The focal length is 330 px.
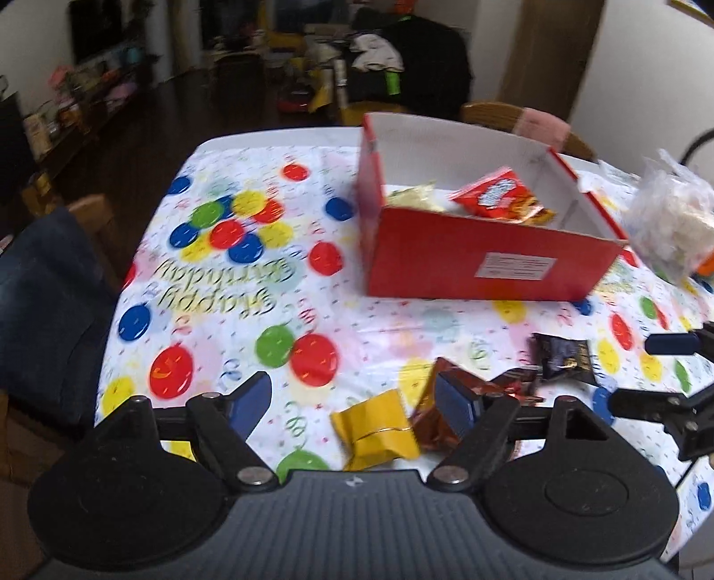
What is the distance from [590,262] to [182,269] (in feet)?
1.426

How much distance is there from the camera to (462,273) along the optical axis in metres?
0.298

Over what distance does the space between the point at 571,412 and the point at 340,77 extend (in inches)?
78.19

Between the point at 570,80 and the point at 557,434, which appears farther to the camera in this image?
the point at 570,80

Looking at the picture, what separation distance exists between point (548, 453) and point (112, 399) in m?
0.312

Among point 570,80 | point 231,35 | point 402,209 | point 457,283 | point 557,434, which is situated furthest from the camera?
point 231,35

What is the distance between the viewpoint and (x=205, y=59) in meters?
2.452

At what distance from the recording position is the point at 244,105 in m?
2.433

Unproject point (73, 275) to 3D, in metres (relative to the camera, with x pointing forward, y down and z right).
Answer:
(0.358, -0.033, -0.406)

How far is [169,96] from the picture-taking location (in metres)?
2.734

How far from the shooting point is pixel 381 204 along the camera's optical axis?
0.246 m

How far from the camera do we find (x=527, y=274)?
30.2 cm

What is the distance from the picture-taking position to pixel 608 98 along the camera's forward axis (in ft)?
2.648

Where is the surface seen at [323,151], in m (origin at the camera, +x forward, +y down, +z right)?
(0.504, -0.237, -0.048)

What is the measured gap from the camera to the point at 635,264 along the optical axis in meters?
0.413

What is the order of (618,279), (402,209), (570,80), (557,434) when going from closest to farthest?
1. (557,434)
2. (402,209)
3. (618,279)
4. (570,80)

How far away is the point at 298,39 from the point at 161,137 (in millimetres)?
2604

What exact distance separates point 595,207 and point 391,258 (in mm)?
272

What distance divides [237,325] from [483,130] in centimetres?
39.0

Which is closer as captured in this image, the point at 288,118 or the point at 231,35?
the point at 288,118

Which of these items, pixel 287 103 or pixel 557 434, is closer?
pixel 557 434

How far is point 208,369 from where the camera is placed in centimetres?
26.1

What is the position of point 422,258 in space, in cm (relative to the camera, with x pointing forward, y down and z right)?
(28.2, -3.4, 6.0)
